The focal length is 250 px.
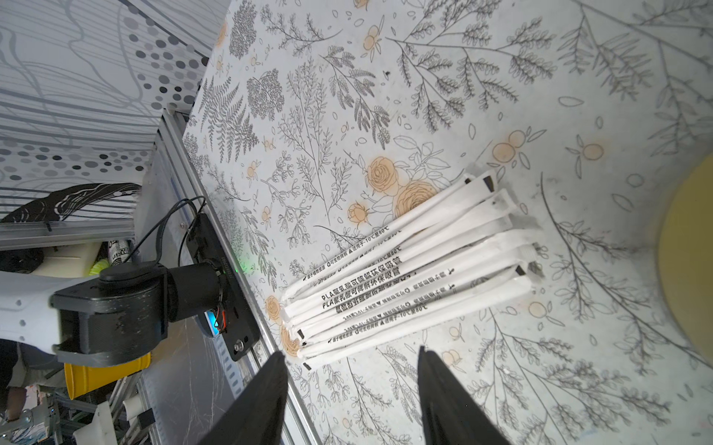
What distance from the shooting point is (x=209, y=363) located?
0.395m

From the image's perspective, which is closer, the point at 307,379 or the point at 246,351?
the point at 307,379

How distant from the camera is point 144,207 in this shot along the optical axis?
0.526 meters

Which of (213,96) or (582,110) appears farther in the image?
(213,96)

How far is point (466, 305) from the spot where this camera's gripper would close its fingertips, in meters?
0.110

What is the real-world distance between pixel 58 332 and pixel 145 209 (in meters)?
0.354

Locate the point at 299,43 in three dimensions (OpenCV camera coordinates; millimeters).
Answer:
(-55, -171, 255)

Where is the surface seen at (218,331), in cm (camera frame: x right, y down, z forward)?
(-19.4, 14.6, 36.0)

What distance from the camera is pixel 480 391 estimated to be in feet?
0.575

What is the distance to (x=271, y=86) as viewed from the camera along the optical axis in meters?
0.283

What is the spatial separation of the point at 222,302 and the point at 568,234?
36.7 centimetres

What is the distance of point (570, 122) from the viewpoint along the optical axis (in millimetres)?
141

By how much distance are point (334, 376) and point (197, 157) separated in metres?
0.356

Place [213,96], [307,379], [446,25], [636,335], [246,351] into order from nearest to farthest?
[636,335] < [446,25] < [307,379] < [246,351] < [213,96]

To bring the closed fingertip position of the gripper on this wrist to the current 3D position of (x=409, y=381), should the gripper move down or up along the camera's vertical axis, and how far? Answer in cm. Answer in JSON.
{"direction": "down", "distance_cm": 7.2}

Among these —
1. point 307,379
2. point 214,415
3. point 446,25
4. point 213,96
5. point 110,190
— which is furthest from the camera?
point 110,190

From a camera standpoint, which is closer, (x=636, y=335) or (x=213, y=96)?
(x=636, y=335)

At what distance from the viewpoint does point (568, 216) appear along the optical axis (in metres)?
0.144

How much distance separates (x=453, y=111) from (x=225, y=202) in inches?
12.08

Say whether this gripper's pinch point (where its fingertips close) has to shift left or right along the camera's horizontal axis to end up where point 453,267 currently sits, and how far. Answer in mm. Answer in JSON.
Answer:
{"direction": "right", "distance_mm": 69}

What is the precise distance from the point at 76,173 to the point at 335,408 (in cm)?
57.7

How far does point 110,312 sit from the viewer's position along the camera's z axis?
230 millimetres

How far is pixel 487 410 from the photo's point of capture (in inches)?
6.83

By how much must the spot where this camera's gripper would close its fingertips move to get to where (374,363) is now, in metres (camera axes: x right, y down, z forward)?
(0.019, 0.068, 0.129)

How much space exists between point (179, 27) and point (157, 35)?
0.109 ft

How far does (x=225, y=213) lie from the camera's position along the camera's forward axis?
0.351m

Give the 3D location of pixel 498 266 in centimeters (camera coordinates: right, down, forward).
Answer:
(9.2, 2.6, 15.7)
